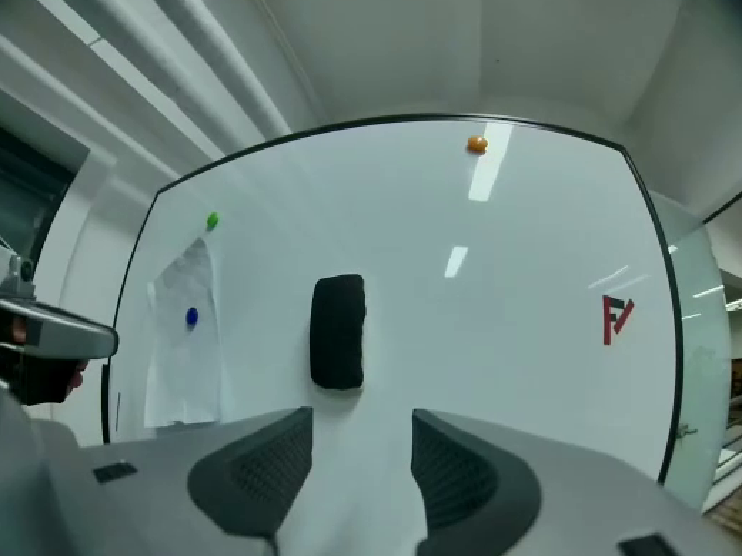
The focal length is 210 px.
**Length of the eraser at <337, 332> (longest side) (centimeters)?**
I'd put the eraser at <337, 332> at 11.3cm.

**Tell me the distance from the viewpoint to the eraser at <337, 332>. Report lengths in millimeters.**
Maybe 202mm.

